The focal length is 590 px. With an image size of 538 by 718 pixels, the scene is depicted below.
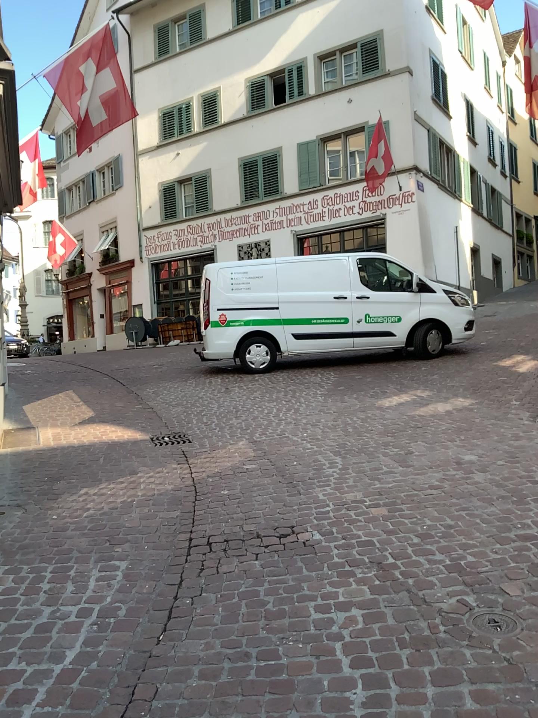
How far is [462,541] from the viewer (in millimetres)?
2965

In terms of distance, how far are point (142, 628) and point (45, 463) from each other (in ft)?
8.56

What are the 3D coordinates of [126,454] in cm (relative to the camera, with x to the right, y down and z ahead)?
(-120, 81, 497)

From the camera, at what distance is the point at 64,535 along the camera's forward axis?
3.39m

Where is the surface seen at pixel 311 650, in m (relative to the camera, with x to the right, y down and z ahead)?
(0.15, 1.08, 2.19)

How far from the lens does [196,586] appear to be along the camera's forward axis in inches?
109

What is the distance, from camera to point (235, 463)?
469cm

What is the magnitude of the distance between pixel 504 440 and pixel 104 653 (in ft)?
11.3

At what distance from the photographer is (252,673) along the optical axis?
6.86ft

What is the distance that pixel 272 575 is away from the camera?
2809 millimetres

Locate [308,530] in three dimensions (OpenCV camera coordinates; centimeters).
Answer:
(21, 96, 329)

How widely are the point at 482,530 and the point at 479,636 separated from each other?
3.19ft

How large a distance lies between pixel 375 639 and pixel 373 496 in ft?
5.01

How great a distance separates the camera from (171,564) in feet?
9.89

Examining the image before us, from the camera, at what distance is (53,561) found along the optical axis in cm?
309

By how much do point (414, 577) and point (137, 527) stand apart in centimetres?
166

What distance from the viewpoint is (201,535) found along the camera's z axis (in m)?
3.33
